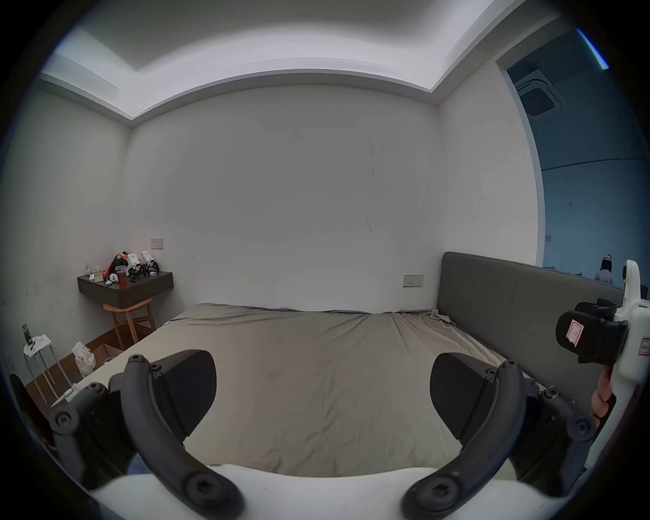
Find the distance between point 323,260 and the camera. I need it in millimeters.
1377 millimeters

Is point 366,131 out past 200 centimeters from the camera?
no

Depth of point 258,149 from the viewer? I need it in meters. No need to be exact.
1.25 meters

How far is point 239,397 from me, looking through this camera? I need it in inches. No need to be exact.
21 inches

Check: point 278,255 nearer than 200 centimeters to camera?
yes

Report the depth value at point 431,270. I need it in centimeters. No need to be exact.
140 centimeters

